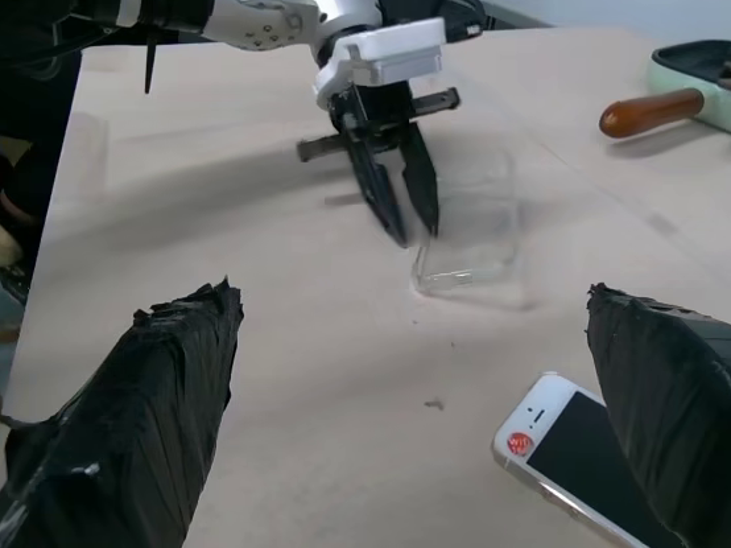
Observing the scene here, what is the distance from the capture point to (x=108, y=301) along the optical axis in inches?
10.71

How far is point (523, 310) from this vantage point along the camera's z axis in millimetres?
276

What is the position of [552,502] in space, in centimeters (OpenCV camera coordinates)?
(7.1, 8.7, 19.9)

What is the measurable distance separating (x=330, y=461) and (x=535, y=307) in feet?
0.454

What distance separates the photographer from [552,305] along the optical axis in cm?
27.9

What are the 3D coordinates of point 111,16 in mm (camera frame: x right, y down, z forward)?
(-136, -138, 274)

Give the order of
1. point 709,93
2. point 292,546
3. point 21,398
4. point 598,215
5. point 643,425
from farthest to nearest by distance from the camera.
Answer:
point 709,93
point 598,215
point 21,398
point 292,546
point 643,425

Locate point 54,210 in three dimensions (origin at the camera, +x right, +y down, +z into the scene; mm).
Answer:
(-203, -41, 335)

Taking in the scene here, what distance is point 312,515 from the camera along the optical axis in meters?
0.189

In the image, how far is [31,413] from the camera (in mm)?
218

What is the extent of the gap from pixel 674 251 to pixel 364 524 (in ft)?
0.829

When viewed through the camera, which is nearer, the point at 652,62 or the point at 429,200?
the point at 429,200

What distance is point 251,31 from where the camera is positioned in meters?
0.313

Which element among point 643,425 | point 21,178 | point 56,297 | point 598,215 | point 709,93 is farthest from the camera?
point 21,178

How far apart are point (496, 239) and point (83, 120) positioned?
35.8 cm

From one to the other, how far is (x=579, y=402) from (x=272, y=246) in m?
0.186

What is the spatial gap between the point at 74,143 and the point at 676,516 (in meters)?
0.453

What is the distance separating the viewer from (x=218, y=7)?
0.295 m

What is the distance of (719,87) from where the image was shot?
0.446m

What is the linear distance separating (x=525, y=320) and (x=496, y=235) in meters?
0.072

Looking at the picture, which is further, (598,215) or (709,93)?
(709,93)

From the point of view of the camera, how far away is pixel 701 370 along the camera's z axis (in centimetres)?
6.7

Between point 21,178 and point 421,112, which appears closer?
point 421,112
